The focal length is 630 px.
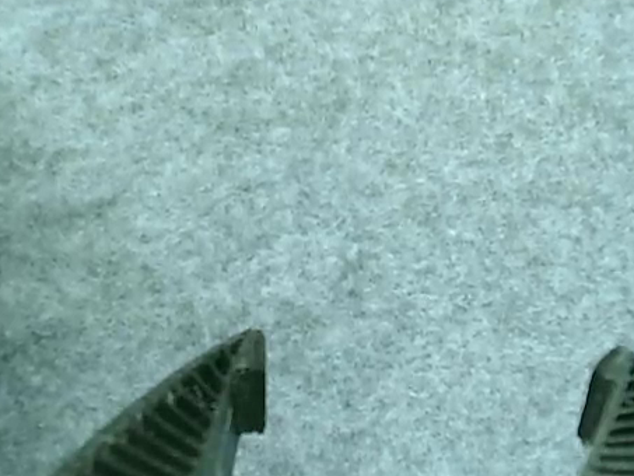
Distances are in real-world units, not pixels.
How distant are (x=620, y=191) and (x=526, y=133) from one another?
32 mm

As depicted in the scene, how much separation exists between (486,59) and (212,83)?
0.275 feet

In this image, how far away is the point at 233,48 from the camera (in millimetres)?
185

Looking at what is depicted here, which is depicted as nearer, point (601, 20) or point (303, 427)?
point (303, 427)

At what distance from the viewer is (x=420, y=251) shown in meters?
0.173

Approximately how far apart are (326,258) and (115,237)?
56 millimetres

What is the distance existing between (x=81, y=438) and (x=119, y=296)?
0.035 m

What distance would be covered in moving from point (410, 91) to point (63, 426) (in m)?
0.130

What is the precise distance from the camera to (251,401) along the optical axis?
0.375ft

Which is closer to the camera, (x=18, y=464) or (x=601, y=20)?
(x=18, y=464)

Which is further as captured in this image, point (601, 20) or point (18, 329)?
point (601, 20)

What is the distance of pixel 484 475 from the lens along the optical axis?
159mm

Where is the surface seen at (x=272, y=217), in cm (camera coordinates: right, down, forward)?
(-1.2, -0.6, 17.2)

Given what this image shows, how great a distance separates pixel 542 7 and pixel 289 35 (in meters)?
0.082

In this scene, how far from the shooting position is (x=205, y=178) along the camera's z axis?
0.173 metres

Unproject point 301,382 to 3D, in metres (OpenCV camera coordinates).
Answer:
(-0.004, 0.037, 0.161)

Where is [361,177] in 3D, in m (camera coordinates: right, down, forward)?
(0.013, -0.017, 0.178)

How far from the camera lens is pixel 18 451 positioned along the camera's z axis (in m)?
0.150

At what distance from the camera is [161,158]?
0.174m

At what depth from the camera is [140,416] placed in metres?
0.099

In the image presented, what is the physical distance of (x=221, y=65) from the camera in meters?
0.184
